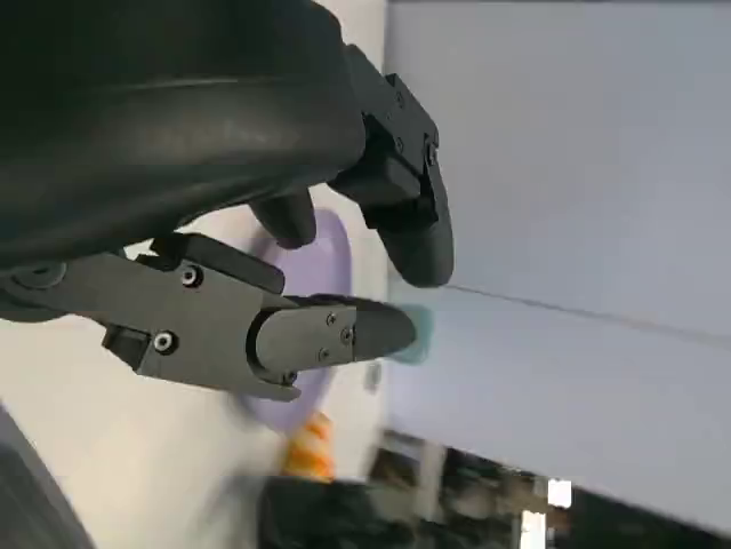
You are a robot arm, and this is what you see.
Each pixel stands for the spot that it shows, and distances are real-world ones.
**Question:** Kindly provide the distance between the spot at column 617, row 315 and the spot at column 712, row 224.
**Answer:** 16.0 cm

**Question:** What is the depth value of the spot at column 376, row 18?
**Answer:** 52.5 cm

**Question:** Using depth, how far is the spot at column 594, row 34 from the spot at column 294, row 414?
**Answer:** 50.2 cm

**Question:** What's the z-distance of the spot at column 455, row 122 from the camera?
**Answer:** 57.2 cm

